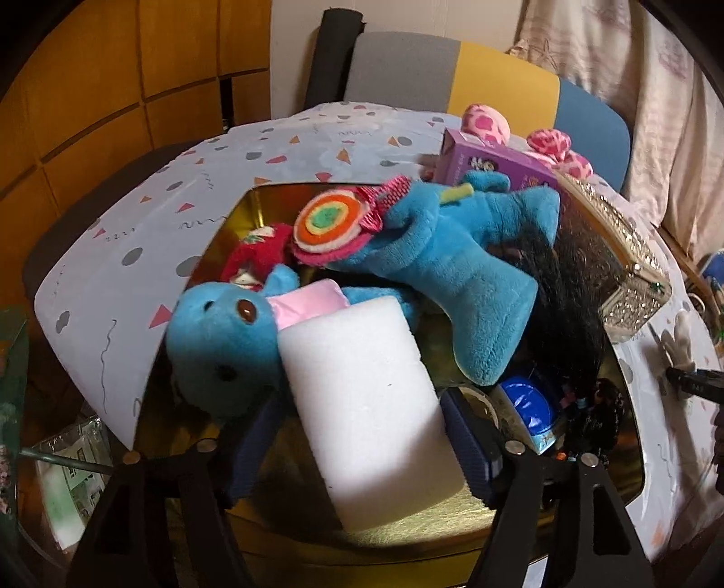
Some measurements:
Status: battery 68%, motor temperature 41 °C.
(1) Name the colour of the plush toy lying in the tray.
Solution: The plush toy is blue.
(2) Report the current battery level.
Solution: 68%
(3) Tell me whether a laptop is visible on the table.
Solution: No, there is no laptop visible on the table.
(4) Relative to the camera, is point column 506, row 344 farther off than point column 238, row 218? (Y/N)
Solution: N
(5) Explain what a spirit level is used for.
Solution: A spirit level is used to check whether a surface is perfectly horizontal or vertical.
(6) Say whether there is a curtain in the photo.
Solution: Yes, there is.
